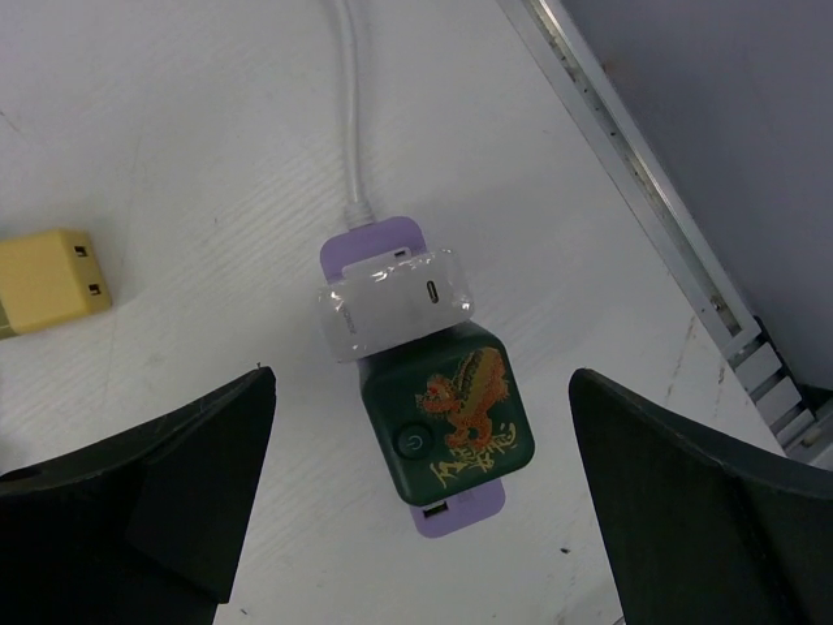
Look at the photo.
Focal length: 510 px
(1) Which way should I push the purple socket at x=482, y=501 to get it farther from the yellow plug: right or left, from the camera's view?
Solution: Right.
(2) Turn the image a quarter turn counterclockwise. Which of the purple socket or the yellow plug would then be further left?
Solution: The yellow plug.
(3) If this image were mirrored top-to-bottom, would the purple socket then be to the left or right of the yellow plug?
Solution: Right.
